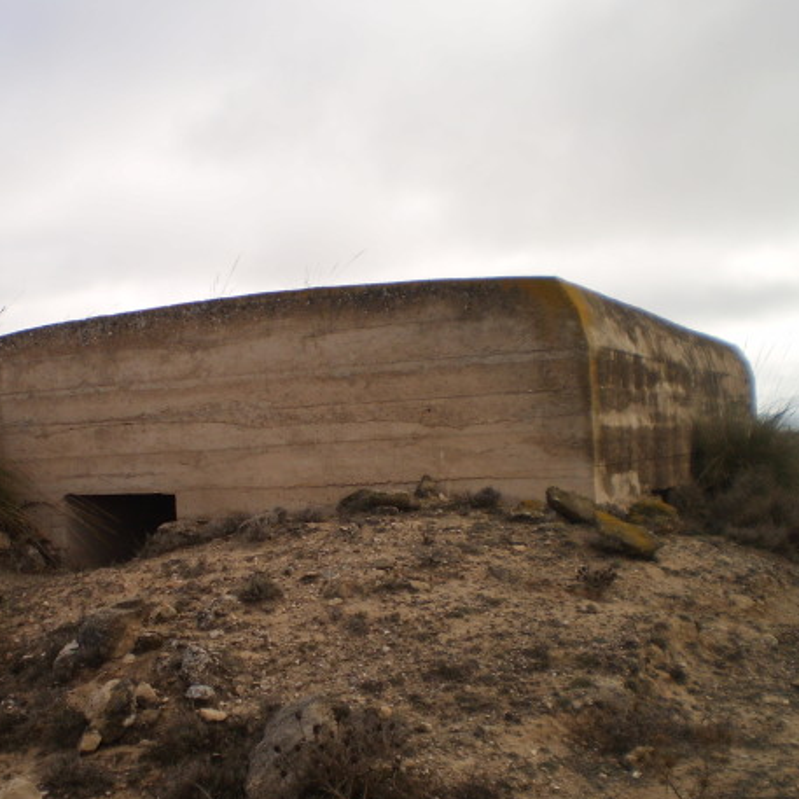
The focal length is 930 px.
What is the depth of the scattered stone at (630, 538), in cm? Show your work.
Opposite edges: (593, 523), (658, 550)
Actual span: about 43.0 cm
Apparent span = sqrt((658 - 593)^2 + (550 - 523)^2) = 70 px
Distance = focal length * actual span / apparent span = 930 * 43.0 / 70 = 571.3 cm
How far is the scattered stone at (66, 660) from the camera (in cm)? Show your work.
Opposite edges: (76, 640), (59, 680)
Actual span: about 21.7 cm
Apparent span = sqrt((76 - 59)^2 + (680 - 640)^2) = 43 px
Distance = focal length * actual span / apparent span = 930 * 21.7 / 43 = 469.3 cm
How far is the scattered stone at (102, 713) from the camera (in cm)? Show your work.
Opposite edges: (68, 703), (136, 703)
Actual span: about 30.0 cm
Apparent span = 136 - 68 = 68 px
Distance = focal length * actual span / apparent span = 930 * 30.0 / 68 = 410.3 cm
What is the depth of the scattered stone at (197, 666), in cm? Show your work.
Opposite edges: (190, 643), (190, 685)
Actual span: about 19.8 cm
Apparent span = 685 - 643 = 42 px
Distance = focal length * actual span / apparent span = 930 * 19.8 / 42 = 438.4 cm
